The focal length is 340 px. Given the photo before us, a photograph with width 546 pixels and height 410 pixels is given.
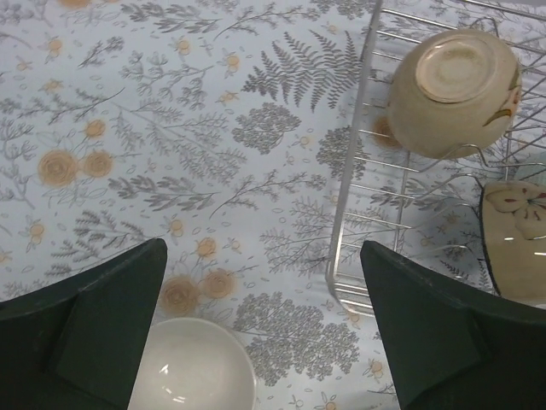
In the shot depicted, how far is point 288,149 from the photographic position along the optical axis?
36.5 cm

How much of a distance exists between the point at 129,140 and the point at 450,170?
35.5cm

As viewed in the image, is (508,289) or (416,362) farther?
(508,289)

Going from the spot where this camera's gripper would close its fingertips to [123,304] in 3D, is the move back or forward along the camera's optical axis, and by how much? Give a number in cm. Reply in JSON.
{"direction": "back", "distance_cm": 4.2}

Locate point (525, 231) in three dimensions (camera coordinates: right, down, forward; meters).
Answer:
(0.195, 0.017, 0.249)

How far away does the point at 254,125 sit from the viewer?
1.201ft

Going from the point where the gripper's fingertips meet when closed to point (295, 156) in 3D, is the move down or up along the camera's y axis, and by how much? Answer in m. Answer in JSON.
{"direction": "up", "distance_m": 0.074}

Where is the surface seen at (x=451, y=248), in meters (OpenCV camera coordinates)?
(0.203, 0.044, 0.363)

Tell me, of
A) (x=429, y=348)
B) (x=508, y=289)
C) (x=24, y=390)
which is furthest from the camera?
(x=508, y=289)

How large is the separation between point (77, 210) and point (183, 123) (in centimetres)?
14.2

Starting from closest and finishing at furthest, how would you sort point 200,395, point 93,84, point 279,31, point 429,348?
point 429,348
point 200,395
point 93,84
point 279,31

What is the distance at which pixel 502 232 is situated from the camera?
0.840ft

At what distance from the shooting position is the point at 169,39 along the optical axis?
37.3cm

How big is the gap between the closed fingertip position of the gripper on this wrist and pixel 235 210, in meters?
0.205

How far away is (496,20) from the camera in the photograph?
16.10 inches

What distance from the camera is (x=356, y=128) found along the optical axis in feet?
1.225

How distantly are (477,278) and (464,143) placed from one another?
0.535ft

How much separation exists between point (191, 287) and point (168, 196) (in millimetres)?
97

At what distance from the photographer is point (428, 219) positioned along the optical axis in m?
0.365

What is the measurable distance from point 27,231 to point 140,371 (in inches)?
7.09

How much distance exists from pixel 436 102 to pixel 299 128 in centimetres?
14.1

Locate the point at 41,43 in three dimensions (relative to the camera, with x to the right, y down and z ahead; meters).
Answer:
(-0.246, -0.179, 0.362)

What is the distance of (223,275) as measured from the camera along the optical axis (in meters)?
0.341

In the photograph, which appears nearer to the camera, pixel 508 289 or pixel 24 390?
pixel 24 390

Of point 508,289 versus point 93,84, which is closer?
point 508,289

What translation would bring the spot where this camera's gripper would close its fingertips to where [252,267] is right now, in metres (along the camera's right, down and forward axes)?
(-0.012, 0.043, 0.195)

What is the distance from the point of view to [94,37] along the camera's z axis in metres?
0.367
